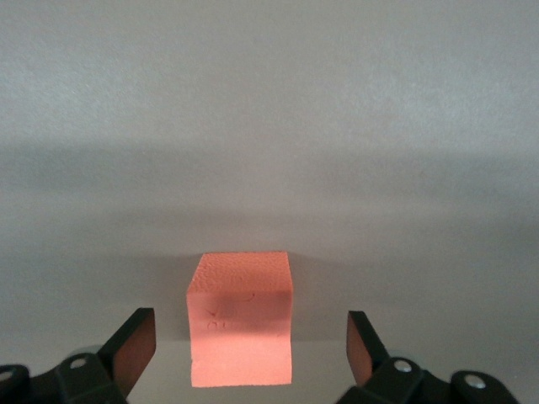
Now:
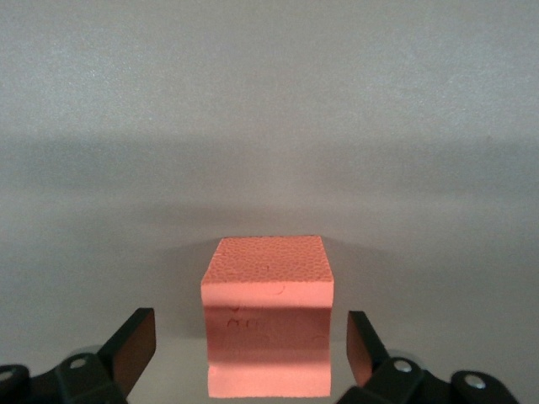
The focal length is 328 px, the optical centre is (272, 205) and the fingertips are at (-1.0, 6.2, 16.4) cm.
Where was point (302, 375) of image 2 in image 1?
[269, 367]
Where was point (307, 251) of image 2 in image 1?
[274, 265]
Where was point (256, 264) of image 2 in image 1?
[231, 276]
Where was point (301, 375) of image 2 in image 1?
[268, 367]
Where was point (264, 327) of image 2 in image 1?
[238, 327]
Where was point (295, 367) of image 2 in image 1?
[262, 361]
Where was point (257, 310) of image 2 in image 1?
[231, 313]
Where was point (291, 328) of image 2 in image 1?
[260, 329]
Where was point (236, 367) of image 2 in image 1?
[214, 361]
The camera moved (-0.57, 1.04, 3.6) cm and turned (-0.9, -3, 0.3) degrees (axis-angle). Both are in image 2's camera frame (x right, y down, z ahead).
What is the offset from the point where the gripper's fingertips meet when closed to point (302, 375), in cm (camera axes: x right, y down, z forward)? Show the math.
Match in image 1: (269, 367)
Lens distortion: small
Corrected for the turn = (269, 367) rotated by (0.9, 3, -0.3) degrees = (287, 361)
Parallax in x = 287 - 302 = -15 px
Pixels from centre = 287 - 272 = 15 px
Depth = (focal length * move right - pixels from centre * move ahead) / parallax = (328 * (-0.57) - 15 * 3.6) / (-15) = (-186.96 - 54) / (-15) = -240.96 / (-15) = 16.1 cm
Right of the camera = (x - centre x) * depth / focal length = (302 - 272) * 16.1 / 328 = 1.5 cm
Down from the camera = (y - centre y) * depth / focal length = (375 - 205) * 16.1 / 328 = 8.3 cm
Offset = (right, down, depth) - fingertips = (1.5, 8.3, 16.1) - (-1.0, 6.2, 16.4) = (2.5, 2.1, -0.3) cm
Between the fingers? no
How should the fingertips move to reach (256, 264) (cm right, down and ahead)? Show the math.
Match in image 1: (231, 276)
Lens distortion: small
Corrected for the turn = (231, 276) rotated by (0.9, 3, -0.3) degrees = (249, 270)
Parallax in x = 249 - 256 = -7 px, too small to triangulate
Depth: about 15.9 cm
Right of the camera = (x - centre x) * depth / focal length = (256 - 272) * 15.9 / 328 = -0.8 cm
Down from the camera = (y - centre y) * depth / focal length = (264 - 205) * 15.9 / 328 = 2.9 cm
Offset = (right, down, depth) - fingertips = (-0.8, 2.9, 15.9) - (-1.0, 6.2, 16.4) = (0.2, -3.3, -0.5) cm
Between the fingers? no
